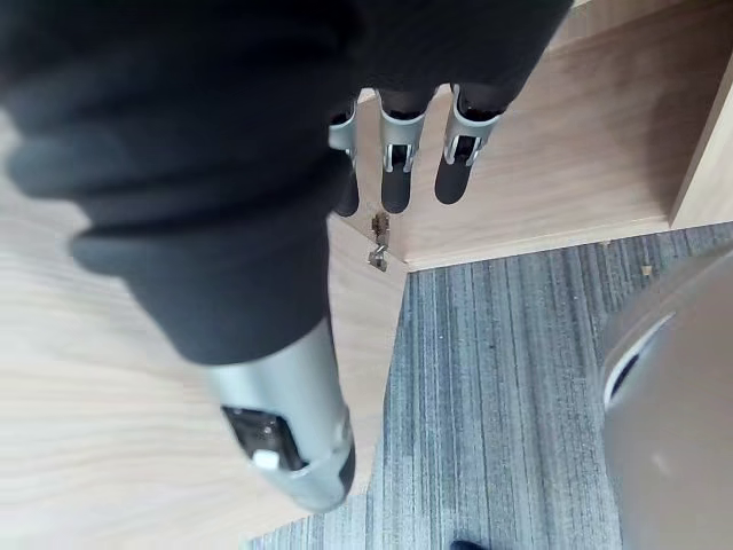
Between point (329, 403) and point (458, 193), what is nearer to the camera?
point (329, 403)

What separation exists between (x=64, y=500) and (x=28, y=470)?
1.51 inches

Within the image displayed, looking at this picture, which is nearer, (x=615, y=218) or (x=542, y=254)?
(x=615, y=218)

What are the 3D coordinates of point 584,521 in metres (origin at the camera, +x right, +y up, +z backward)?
(0.327, -0.334, -0.493)

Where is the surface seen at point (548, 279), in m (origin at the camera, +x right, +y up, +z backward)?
(0.333, 0.014, -0.602)

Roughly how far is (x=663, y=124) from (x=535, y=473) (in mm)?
558

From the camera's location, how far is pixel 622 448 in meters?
0.124

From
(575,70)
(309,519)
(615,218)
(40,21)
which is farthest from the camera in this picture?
(309,519)

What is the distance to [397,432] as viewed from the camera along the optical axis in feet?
2.221

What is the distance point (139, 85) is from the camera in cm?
3.6

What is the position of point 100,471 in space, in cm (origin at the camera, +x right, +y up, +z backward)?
(-20.1, -14.6, -27.6)

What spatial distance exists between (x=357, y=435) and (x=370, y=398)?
0.213 feet

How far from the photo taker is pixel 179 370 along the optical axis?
325 mm

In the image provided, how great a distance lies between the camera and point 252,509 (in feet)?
1.341

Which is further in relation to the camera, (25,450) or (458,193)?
(25,450)

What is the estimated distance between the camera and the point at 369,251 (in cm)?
58.2

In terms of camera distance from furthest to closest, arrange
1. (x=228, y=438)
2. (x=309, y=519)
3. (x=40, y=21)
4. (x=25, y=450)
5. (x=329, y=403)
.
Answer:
1. (x=309, y=519)
2. (x=228, y=438)
3. (x=25, y=450)
4. (x=329, y=403)
5. (x=40, y=21)

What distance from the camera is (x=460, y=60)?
0.065 meters

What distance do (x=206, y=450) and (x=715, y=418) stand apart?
38.2 cm

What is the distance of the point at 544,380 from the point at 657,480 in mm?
516

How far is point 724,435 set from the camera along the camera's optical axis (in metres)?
0.088

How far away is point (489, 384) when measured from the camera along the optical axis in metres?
0.609

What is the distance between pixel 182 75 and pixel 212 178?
10mm
